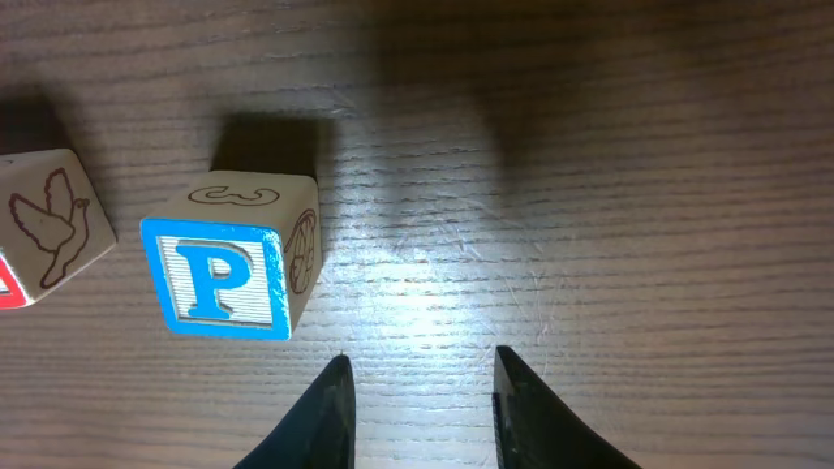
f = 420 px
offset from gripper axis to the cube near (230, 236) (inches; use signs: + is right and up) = [-1.5, 1.4]
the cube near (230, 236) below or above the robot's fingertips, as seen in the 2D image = above
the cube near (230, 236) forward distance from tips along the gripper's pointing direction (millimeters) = 6
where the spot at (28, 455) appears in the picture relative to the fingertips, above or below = below
